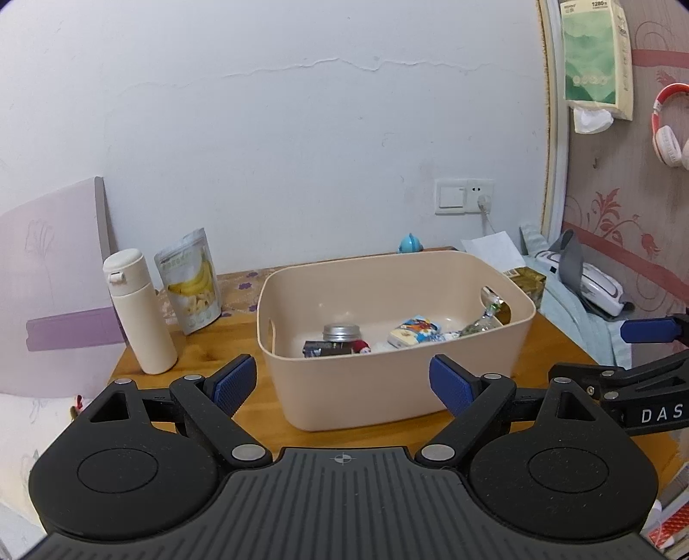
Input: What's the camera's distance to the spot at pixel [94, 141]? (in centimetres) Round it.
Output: 51 centimetres
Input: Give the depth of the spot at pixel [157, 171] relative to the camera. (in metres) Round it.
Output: 0.58 metres
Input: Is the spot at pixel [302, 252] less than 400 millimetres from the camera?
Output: No
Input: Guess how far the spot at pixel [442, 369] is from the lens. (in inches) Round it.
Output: 5 inches
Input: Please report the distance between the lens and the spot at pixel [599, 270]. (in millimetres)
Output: 658 millimetres
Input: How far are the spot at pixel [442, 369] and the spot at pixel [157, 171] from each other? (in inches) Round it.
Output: 27 inches
